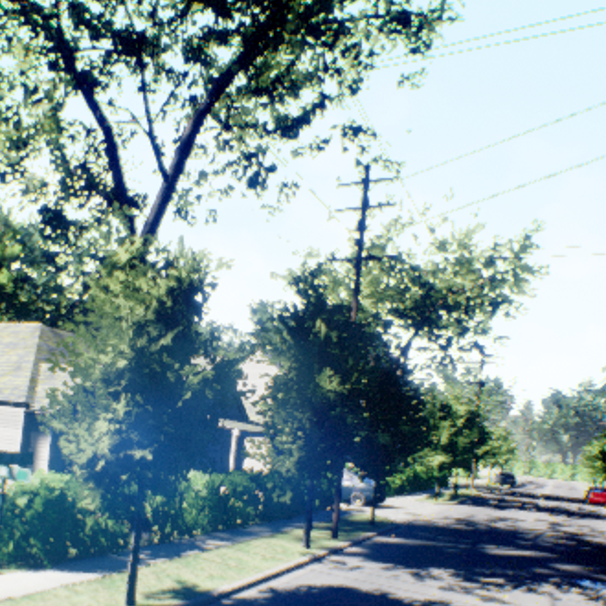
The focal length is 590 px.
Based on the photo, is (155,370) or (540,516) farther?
(540,516)

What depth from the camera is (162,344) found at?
29.4 feet

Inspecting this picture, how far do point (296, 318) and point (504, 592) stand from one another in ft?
28.0

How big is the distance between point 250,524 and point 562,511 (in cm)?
3053

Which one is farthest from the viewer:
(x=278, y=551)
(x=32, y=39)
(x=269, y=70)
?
(x=269, y=70)

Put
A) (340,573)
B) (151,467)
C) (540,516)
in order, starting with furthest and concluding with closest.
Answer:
(540,516) → (340,573) → (151,467)

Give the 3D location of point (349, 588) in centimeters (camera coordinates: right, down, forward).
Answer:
(101, 630, 1240)

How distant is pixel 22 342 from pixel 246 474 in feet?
49.6

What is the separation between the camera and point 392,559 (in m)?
16.5

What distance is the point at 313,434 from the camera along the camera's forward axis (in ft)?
49.8

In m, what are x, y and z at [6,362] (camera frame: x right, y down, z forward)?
(-14.11, 2.83, 25.85)

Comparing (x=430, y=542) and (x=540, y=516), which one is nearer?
(x=430, y=542)

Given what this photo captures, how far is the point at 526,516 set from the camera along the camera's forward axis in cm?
3444

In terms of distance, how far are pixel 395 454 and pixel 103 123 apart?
1517 centimetres

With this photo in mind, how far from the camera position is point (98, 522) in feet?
41.9

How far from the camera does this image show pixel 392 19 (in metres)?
20.1

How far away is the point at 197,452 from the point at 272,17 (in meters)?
12.5

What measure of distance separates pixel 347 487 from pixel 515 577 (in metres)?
14.1

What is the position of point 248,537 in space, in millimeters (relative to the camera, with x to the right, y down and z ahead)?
(-1599, 6952, 16442)

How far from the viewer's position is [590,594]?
1520 cm

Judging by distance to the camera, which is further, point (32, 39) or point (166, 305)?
point (32, 39)

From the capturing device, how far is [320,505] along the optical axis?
81.1ft

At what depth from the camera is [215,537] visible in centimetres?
1575
